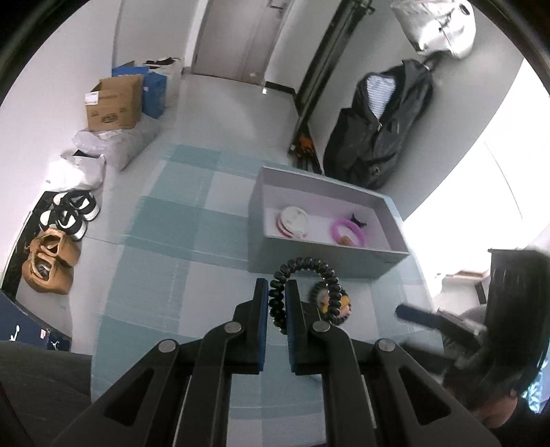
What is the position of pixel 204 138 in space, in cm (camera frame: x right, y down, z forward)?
(-38.6, -52.8, 103.4)

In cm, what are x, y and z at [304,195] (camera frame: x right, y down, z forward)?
(3.7, -4.9, 26.0)

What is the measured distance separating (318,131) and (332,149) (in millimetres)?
627

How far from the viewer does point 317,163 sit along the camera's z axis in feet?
3.592

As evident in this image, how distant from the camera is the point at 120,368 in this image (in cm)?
11.3

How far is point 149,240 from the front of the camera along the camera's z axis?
0.191 meters

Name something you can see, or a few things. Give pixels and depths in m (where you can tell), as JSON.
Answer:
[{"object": "pink ring", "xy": [348, 233]}, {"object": "black coil hair tie", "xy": [303, 272]}, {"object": "cardboard box", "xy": [115, 103], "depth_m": 0.582}, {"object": "dark jacket", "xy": [382, 124], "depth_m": 0.442}, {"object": "white ring", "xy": [293, 219]}]

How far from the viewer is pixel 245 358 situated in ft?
0.214

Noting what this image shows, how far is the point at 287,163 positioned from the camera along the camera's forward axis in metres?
1.112

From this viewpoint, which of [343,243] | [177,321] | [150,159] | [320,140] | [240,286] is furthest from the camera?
[320,140]

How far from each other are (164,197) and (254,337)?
215 mm

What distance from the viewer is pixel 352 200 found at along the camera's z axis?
27.2 cm

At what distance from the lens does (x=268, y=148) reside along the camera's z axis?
3.761 feet

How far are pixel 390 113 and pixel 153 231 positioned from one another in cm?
56.3

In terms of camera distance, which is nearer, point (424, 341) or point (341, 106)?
point (424, 341)

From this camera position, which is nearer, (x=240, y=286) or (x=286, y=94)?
(x=240, y=286)

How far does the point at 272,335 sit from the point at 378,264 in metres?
0.144

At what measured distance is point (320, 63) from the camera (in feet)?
4.809
